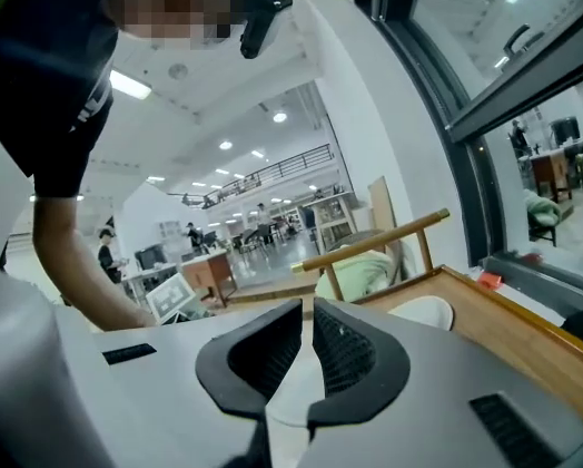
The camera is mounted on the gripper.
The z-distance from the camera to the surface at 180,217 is 403 centimetres.
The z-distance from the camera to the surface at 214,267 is 213 centimetres.
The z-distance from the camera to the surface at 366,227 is 179 centimetres.
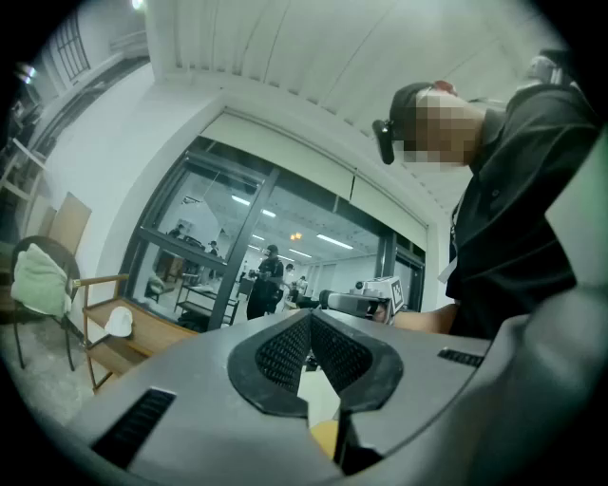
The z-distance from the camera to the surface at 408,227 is 190 centimetres.
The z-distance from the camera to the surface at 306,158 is 141 centimetres.
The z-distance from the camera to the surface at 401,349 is 5 centimetres.
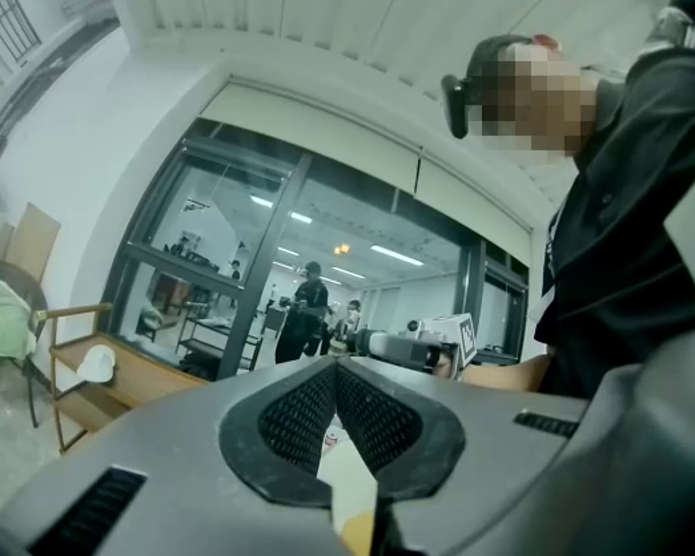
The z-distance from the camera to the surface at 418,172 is 147 centimetres.
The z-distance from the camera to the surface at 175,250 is 103 centimetres.
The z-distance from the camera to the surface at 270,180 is 118 centimetres.
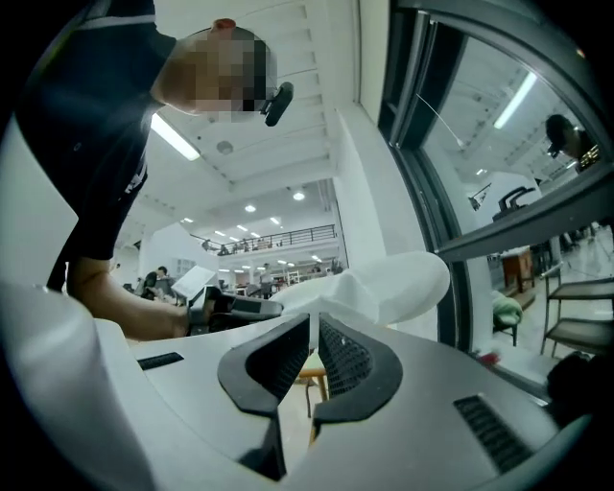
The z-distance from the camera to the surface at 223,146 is 129 centimetres.
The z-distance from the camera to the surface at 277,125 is 151 centimetres.
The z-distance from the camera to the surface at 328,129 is 153 centimetres.
